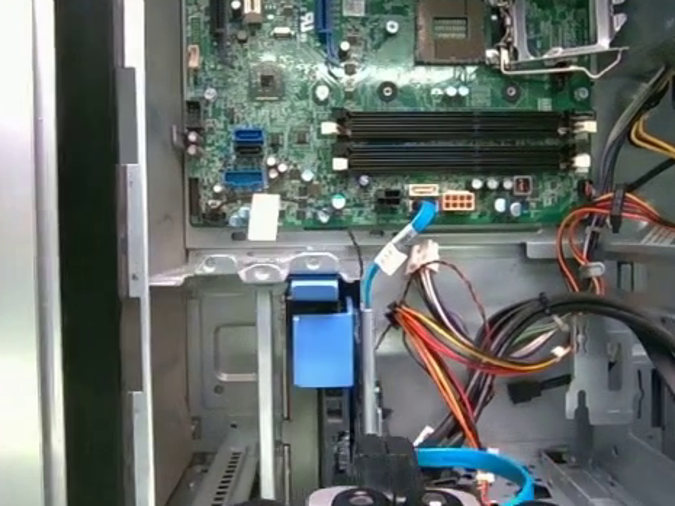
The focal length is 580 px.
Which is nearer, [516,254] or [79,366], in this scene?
[79,366]

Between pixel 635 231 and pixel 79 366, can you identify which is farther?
pixel 635 231

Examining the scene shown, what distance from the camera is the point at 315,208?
0.345m

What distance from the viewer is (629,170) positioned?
0.359m

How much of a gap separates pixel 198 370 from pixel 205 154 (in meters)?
0.133

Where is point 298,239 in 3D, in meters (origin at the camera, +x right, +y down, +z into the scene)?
(-0.024, -0.008, 0.351)

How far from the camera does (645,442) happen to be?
29.9 centimetres

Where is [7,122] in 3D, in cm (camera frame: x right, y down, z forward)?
(-20.6, -8.2, 35.8)

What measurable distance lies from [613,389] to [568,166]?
13.1 cm

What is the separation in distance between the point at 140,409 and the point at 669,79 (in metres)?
0.359

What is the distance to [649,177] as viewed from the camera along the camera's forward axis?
14.10 inches

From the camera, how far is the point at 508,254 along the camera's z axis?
1.181 feet

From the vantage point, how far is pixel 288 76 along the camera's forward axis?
1.121ft

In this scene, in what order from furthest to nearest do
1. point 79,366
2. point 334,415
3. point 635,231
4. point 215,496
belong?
point 635,231, point 215,496, point 334,415, point 79,366

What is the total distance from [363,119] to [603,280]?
168mm

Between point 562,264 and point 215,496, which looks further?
point 562,264

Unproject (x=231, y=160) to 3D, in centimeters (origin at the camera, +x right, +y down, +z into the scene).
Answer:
(-6.3, -5.5, 34.2)

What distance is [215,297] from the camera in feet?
1.183

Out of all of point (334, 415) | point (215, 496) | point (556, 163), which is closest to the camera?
point (334, 415)

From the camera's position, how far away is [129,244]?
194 millimetres

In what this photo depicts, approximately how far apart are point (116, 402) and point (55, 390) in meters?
0.208

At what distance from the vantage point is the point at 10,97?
357mm

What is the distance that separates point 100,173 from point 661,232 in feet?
0.951
